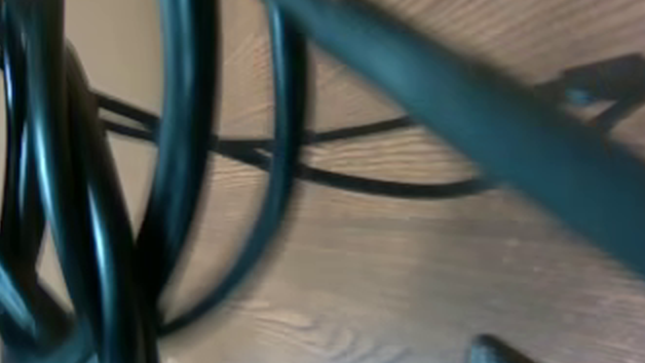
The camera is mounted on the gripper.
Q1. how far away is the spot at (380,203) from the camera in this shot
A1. 483 millimeters.

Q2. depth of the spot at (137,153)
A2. 985 millimeters.

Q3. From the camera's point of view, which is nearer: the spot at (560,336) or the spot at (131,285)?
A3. The spot at (131,285).

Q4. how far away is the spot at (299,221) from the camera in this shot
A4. 597 millimeters.

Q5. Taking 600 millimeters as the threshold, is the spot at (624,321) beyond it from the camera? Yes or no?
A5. No.

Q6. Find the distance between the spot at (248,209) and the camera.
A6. 703 millimeters.

